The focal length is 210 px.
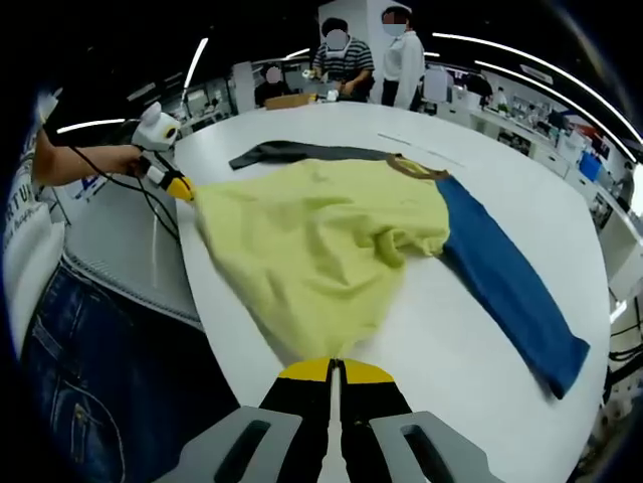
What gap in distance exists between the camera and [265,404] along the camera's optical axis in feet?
0.202

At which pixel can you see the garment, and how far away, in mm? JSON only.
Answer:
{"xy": [322, 242], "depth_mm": 214}

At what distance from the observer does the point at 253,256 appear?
0.730ft

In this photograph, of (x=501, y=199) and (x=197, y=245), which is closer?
(x=197, y=245)

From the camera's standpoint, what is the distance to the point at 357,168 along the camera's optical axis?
37.0 centimetres

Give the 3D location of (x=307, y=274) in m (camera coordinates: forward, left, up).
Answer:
(0.198, 0.023, -0.014)

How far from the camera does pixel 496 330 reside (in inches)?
6.12

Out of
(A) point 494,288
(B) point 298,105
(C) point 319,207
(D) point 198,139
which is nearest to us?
(A) point 494,288

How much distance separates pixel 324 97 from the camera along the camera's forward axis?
1180 millimetres

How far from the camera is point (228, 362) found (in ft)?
0.515

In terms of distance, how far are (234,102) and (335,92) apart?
4.658 metres

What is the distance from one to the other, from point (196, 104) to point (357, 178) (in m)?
5.969

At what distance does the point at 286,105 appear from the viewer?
1143mm

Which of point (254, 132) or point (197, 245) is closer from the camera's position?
point (197, 245)

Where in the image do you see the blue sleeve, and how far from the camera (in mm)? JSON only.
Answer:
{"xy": [512, 292], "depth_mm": 178}

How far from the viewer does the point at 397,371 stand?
0.147 m

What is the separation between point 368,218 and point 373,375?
6.64 inches

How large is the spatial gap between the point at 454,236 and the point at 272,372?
24.5 cm

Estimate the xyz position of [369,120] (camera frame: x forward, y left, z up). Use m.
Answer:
(0.695, -0.144, 0.543)
